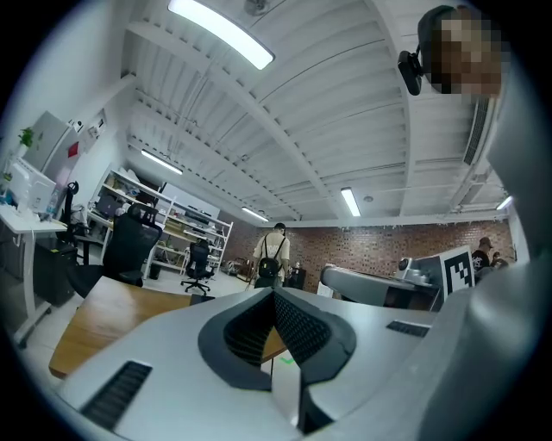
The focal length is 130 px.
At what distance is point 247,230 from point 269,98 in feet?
18.499

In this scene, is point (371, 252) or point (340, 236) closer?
point (371, 252)

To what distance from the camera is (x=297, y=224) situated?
184.44 inches

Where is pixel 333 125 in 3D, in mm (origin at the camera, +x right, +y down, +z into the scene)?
(801, -1300, 1514)

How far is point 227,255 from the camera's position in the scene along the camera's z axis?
6702mm

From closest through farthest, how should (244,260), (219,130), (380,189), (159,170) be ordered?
1. (219,130)
2. (380,189)
3. (159,170)
4. (244,260)

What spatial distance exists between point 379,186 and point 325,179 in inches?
47.23

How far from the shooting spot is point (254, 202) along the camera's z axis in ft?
15.261

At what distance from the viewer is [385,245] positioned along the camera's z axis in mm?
2629

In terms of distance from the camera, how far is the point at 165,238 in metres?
3.330

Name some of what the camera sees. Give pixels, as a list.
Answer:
- table [95,315]

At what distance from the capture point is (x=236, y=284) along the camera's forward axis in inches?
153.38

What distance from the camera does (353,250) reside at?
3132 millimetres

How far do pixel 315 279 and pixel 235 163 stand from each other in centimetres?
369.7

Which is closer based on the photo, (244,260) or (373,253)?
(373,253)

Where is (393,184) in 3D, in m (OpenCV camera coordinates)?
(2.421, -0.685, 2.106)

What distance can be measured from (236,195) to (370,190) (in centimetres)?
400.8

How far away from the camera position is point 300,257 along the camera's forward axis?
4.044 m
